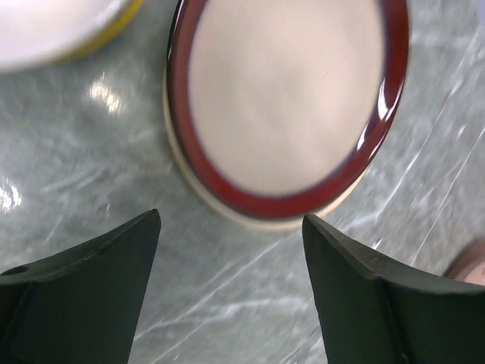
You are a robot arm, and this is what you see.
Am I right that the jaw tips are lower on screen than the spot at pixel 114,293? No.
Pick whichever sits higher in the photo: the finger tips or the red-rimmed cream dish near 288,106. The red-rimmed cream dish near 288,106.
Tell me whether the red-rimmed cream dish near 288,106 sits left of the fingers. No.
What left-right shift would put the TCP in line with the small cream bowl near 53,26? 0.048 meters left.
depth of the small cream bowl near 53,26 0.084 meters.
